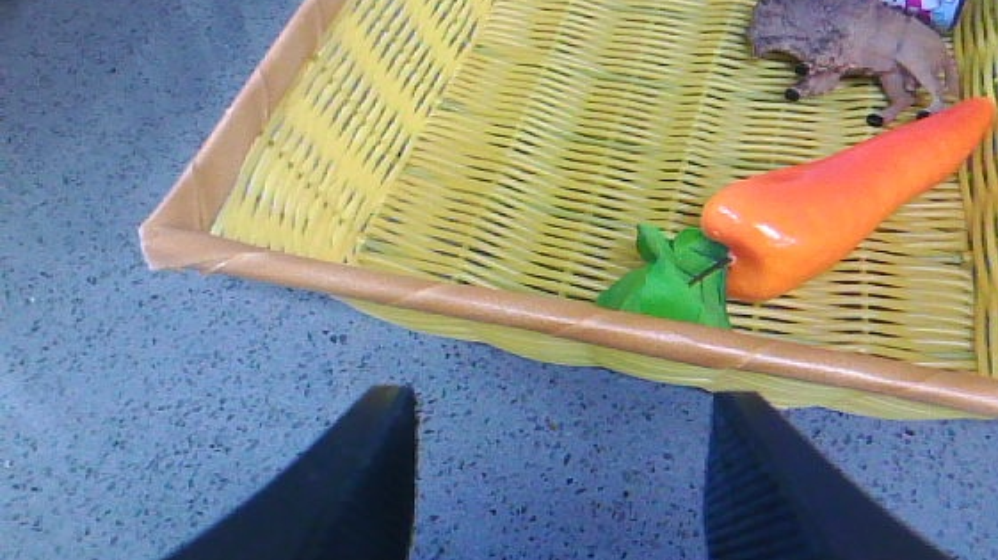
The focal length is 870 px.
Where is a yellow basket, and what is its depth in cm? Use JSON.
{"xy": [449, 148], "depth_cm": 35.7}
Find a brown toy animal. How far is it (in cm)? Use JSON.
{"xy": [840, 32], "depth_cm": 36.2}
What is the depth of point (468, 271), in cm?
31.7
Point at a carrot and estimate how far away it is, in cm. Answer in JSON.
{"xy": [788, 223], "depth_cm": 28.7}
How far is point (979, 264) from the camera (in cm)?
30.8
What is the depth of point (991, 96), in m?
0.353
